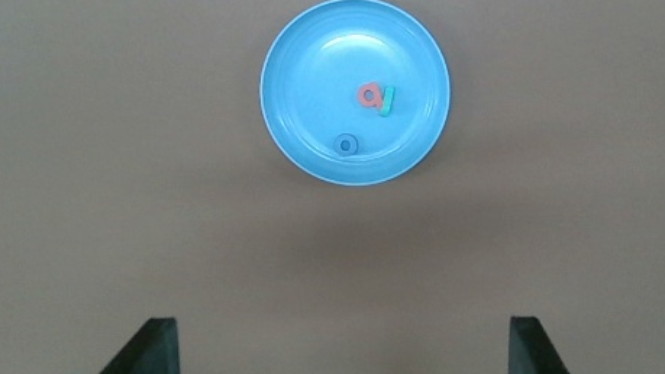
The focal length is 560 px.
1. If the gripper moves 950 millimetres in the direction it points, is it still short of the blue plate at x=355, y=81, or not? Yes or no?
no
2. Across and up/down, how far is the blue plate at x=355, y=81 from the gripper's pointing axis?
left by 18 millimetres, up by 61 millimetres
